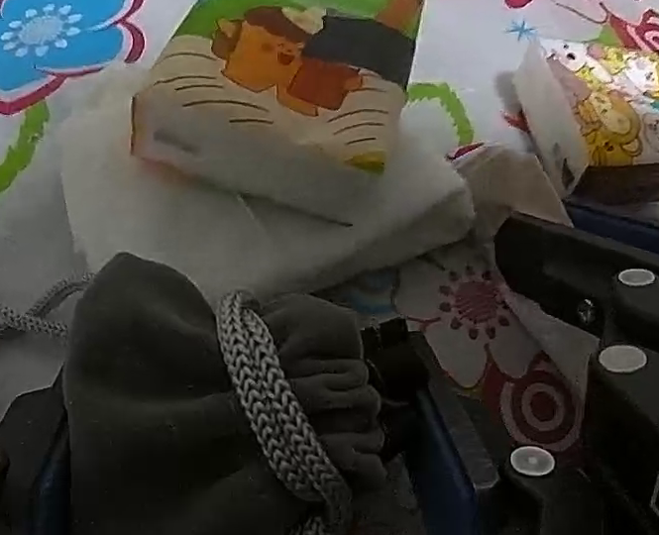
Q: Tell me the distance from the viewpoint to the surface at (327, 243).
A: Approx. 13.3 cm
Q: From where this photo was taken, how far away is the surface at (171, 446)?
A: Approx. 8.3 cm
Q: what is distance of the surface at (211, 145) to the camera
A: Approx. 11.8 cm
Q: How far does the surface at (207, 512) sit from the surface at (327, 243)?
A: Approx. 6.7 cm
